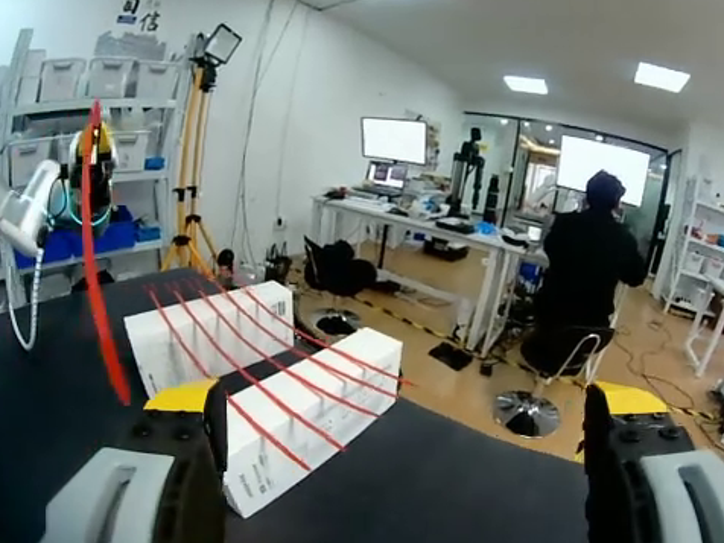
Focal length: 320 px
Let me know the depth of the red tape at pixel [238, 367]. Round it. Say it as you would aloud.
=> Thirty-three centimetres.
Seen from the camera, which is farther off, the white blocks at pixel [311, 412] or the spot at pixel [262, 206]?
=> The spot at pixel [262, 206].
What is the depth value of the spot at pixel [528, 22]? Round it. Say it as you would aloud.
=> One hundred ninety-two centimetres.
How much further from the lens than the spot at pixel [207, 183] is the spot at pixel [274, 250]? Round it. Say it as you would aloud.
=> Seventy-eight centimetres.
